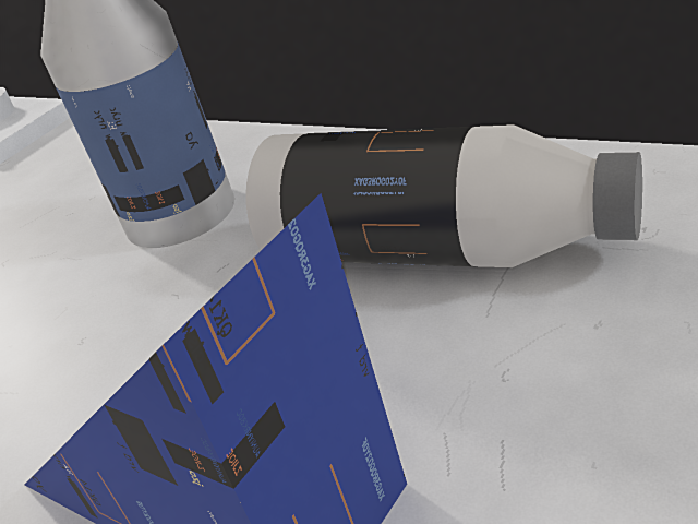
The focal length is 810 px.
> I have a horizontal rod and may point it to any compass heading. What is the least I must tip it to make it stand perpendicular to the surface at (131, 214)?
0 deg.
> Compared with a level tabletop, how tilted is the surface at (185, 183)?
90 deg.
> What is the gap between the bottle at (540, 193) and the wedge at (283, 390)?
2.6 inches.
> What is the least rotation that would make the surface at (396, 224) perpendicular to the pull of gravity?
79 deg.
